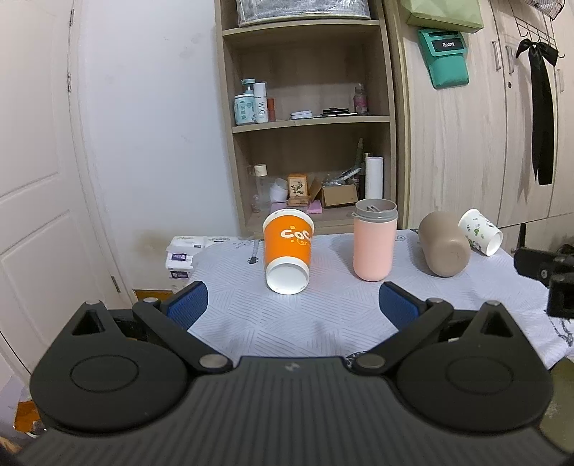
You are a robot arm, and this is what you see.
### Can you see the white patterned cloth? (yes/no)
Yes

### depth of the point at <170, 220>
I need it in millimetres.
1186

### Point to a white floral paper cup.
<481, 231>

### i need the depth for the pink tumbler at <373, 241>
I need it in millimetres.
344

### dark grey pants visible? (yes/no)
No

